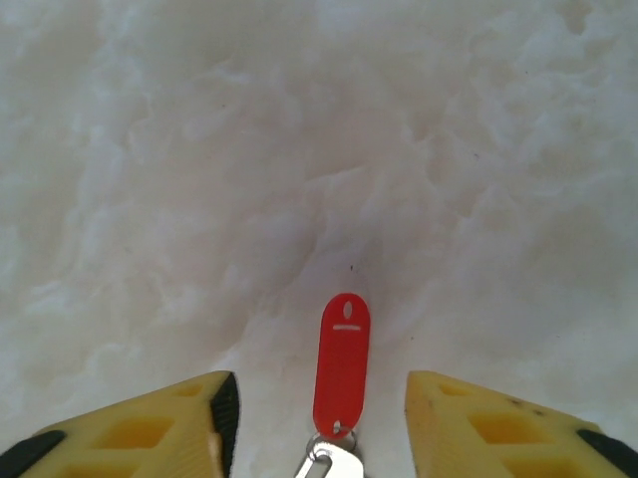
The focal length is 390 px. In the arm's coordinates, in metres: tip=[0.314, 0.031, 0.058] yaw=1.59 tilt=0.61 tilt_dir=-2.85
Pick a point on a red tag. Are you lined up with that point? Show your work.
Red tag: at (341, 361)
Where the gripper would land if lowered straight down: (343, 362)
Offset right in the image ≈ -0.001 m
Offset up in the image ≈ 0.000 m
Image right, in the arm's axes = (cos(yaw), sin(yaw)) = (cos(1.59), sin(1.59)) = (-0.019, 1.000)
Image up, in the arm's axes = (-sin(yaw), cos(yaw)) = (-1.000, -0.019)
Move = offset right × image right + offset up × image up = -0.001 × (-0.019, 1.000) + 0.000 × (-1.000, -0.019) = (0.000, -0.001) m
Goal = tip + move = (0.314, 0.031) + (0.000, -0.001) = (0.314, 0.030) m
Distance to move = √(0.000² + (-0.001)²) = 0.001 m
Lined up (within 0.02 m)? 0.001 < 0.02, so yes
